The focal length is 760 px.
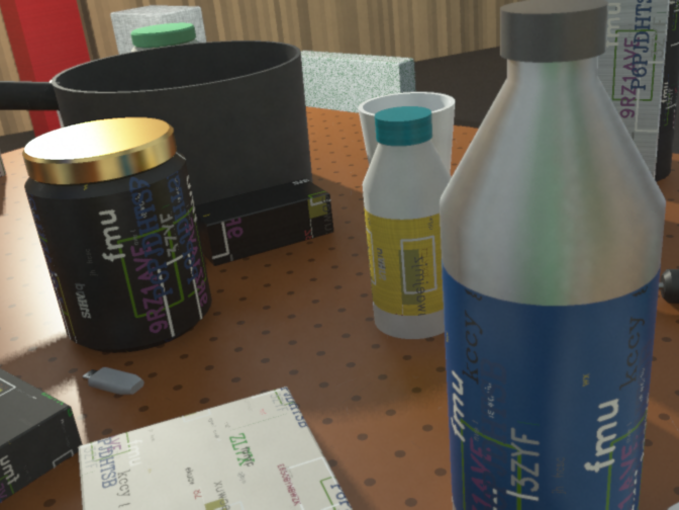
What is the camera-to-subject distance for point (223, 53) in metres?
0.720

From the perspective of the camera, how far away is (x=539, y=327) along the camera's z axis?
220 millimetres

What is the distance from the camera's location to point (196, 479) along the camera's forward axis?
0.808 ft

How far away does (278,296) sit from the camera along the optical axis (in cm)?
48.9

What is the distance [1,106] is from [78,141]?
20.6cm

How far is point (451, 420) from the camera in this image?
0.885 feet

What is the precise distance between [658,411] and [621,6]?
0.762 feet

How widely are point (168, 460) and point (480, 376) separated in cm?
10.7

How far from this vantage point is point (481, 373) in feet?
0.785

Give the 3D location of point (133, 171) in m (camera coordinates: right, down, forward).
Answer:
(-0.108, -0.044, 0.405)

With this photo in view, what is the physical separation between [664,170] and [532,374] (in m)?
0.444

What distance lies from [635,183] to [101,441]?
19.6 centimetres

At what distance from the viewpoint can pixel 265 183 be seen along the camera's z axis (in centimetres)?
59.9

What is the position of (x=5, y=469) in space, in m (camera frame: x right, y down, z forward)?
(-0.144, 0.093, 0.337)

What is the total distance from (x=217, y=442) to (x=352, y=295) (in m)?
0.227

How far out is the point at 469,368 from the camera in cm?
24.3

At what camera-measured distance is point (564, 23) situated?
0.202m

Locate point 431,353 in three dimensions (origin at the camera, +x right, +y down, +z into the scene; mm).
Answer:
(50, 53, 411)
